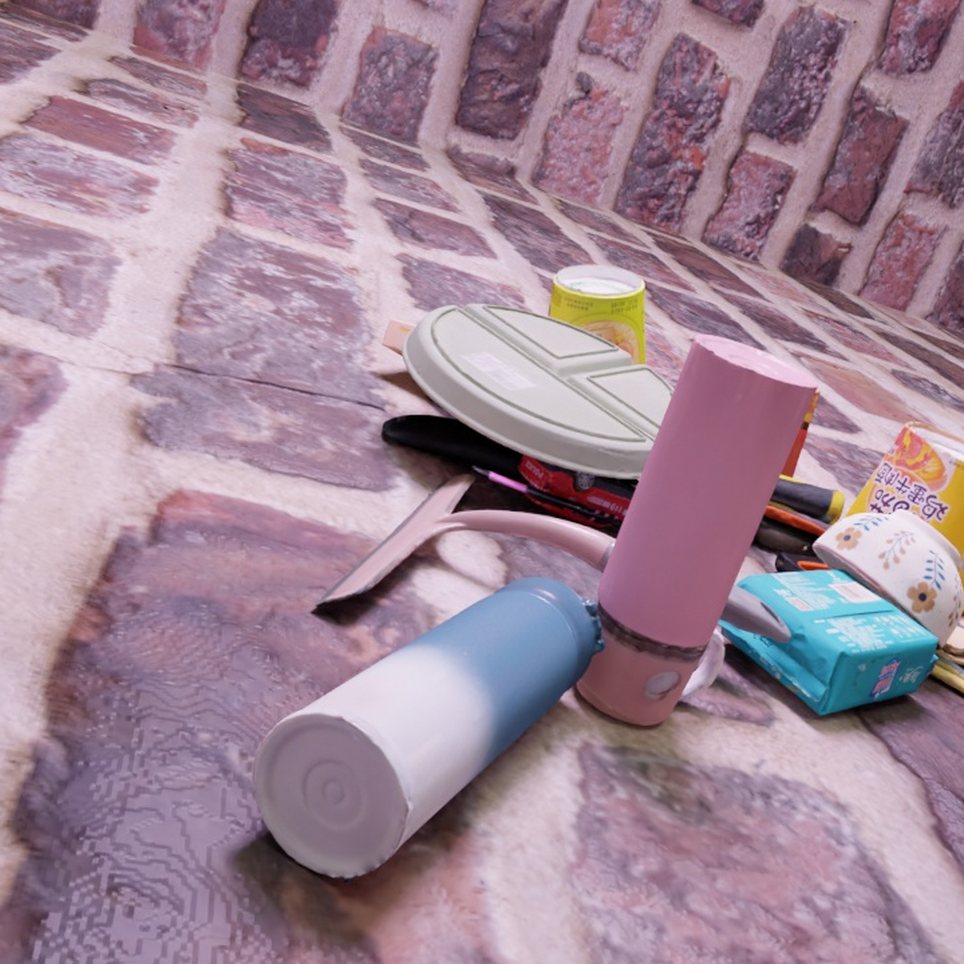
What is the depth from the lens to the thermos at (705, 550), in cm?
63.2
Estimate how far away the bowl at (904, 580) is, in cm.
86.6
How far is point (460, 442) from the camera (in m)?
0.91
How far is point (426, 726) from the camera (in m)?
0.50
